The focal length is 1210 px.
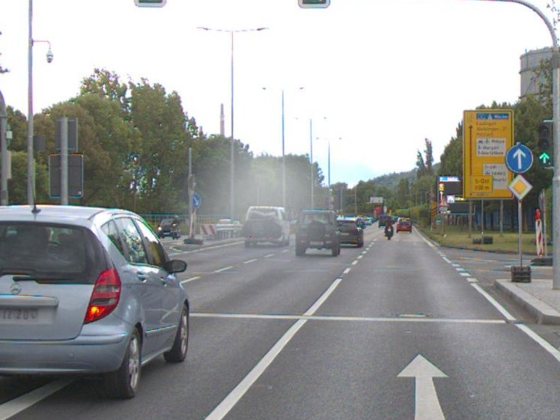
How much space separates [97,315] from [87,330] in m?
0.13

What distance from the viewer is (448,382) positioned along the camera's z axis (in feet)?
37.7

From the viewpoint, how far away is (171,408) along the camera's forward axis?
32.9 feet

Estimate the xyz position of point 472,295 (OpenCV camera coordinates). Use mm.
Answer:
(3921, 1674, 24522)

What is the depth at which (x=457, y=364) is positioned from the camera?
12779mm

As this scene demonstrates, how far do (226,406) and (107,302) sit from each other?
135 cm

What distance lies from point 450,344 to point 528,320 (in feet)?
14.3

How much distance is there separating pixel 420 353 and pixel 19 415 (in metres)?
5.52

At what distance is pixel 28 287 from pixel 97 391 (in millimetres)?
940

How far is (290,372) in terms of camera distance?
1222 cm

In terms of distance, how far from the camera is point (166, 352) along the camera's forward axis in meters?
12.1

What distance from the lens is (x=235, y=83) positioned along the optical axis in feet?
228

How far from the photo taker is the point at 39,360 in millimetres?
9320

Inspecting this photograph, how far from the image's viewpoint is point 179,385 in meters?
11.3

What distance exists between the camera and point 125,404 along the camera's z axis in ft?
32.4

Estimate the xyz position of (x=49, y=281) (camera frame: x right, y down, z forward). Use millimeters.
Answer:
(-1737, 523, 9462)

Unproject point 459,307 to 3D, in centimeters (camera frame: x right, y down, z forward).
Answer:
(315, 164, 2109)

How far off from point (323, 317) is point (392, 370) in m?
6.53
